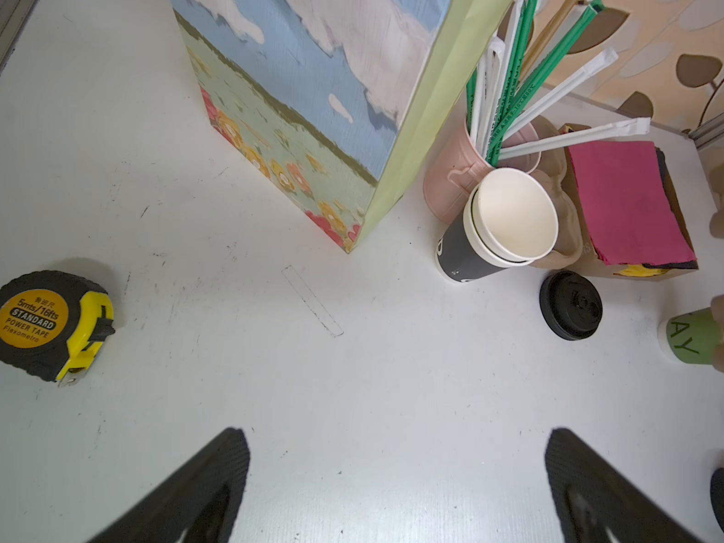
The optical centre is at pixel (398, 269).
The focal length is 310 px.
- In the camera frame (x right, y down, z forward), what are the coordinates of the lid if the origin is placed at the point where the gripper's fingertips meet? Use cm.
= (22.8, -2.5, 31.5)
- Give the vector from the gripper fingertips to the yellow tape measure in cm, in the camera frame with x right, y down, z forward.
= (-26.7, -1.2, 13.6)
